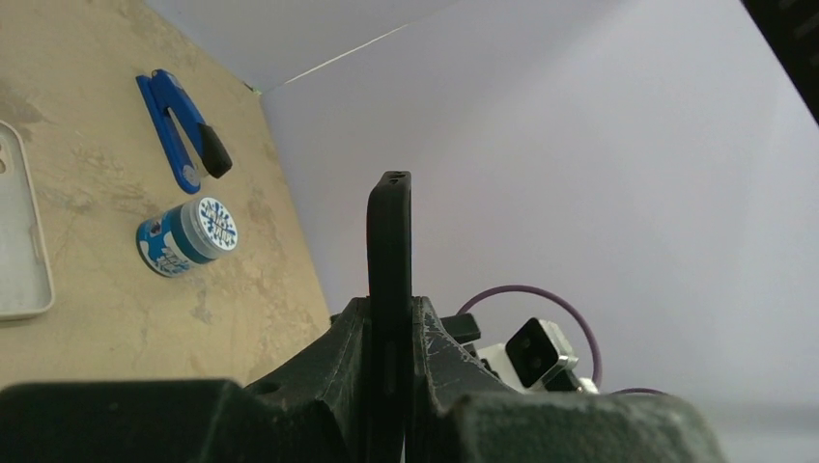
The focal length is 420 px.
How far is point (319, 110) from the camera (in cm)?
88.0
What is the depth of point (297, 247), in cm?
76.7
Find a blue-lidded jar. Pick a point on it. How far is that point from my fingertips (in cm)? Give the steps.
Where the fingertips would meet: at (393, 305), depth ≈ 14.8 cm
Blue-lidded jar: at (185, 236), depth ≈ 38.9 cm
Ahead = object depth - fingertip depth = 38.9 - 14.8 = 24.1 cm
Right of the fingertips ≈ -20.9 cm
Down from the fingertips ≈ -2.4 cm
Straight-line distance = √(ahead² + right² + down²) = √(24.1² + (-20.9)² + (-2.4)²) = 32.0 cm
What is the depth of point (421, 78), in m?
0.85
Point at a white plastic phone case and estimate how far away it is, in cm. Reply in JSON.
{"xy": [26, 286], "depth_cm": 28.4}
